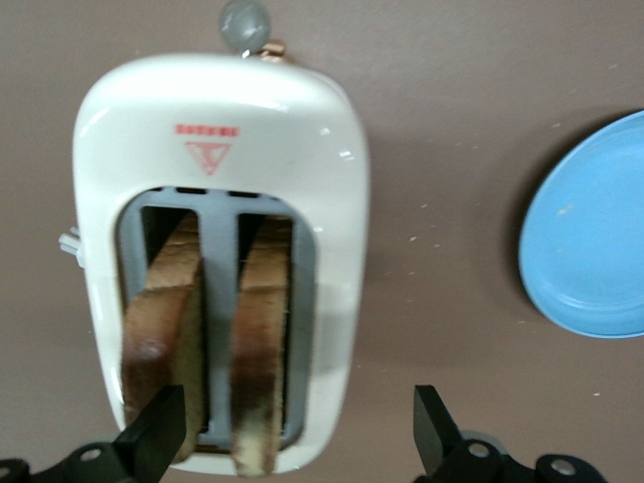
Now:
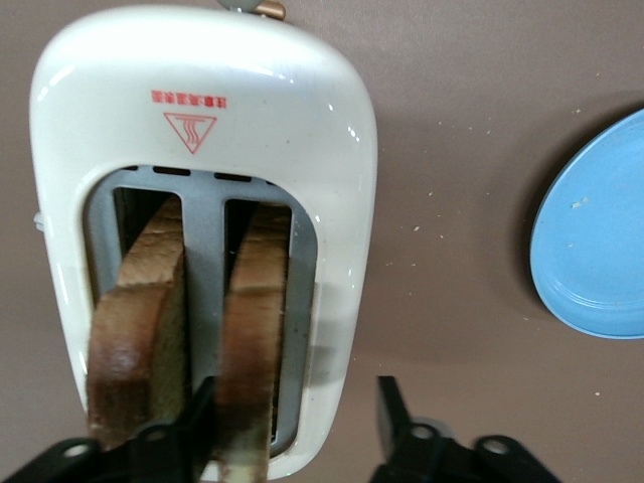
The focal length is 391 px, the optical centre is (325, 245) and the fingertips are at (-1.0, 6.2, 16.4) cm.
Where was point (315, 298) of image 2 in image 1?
[316, 298]
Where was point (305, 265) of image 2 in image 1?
[306, 269]
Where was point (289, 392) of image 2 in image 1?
[296, 387]
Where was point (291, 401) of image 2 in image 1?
[299, 395]
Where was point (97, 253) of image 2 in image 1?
[126, 264]
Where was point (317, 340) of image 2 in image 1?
[320, 337]
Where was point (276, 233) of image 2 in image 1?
[279, 242]
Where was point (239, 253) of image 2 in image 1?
[247, 258]
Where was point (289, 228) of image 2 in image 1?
[290, 238]
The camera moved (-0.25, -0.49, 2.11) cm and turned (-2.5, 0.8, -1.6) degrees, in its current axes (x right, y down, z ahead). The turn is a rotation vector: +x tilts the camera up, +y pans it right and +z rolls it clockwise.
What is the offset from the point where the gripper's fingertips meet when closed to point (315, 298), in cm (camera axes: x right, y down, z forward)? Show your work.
Match in image 1: (316, 298)
Lens distortion: small
Without the rotation = (316, 298) rotated by (2.5, -0.8, 1.6) degrees = (309, 280)
Disparity in y = 280 − 298 = -18 px
Pixels from centre = 280 − 245 = 35 px
Depth = (focal length × move down − pixels from centre × move ahead) / disparity = (391 × (-0.49) − 35 × 2.11) / (-18) = (-191.59 − 73.85) / (-18) = -265.44 / (-18) = 14.7 cm
Right of the camera = (x − centre x) × depth / focal length = (315 − 325) × 14.7 / 391 = -0.4 cm
Down from the camera = (y − centre y) × depth / focal length = (298 − 245) × 14.7 / 391 = 2.0 cm
From the fingertips = (right, down, depth) − fingertips = (-0.4, 2.0, 14.7) − (-1.0, 6.2, 16.4) = (0.6, -4.2, -1.7) cm
Between the fingers? no
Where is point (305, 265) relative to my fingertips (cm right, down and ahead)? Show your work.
Match in image 1: (306, 269)
Lens distortion: small
Without the rotation = (306, 269) rotated by (2.5, -0.8, 1.6) degrees = (300, 251)
Disparity in y = 251 − 265 = -14 px
Pixels from centre = 251 − 245 = 6 px
Depth = (focal length × move down − pixels from centre × move ahead) / disparity = (391 × (-0.49) − 6 × 2.11) / (-14) = (-191.59 − 12.66) / (-14) = -204.25 / (-14) = 14.6 cm
Right of the camera = (x − centre x) × depth / focal length = (305 − 325) × 14.6 / 391 = -0.7 cm
Down from the camera = (y − centre y) × depth / focal length = (265 − 245) × 14.6 / 391 = 0.7 cm
From the fingertips = (right, down, depth) − fingertips = (-0.7, 0.7, 14.6) − (-1.0, 6.2, 16.4) = (0.3, -5.5, -1.8) cm
Between the fingers? no
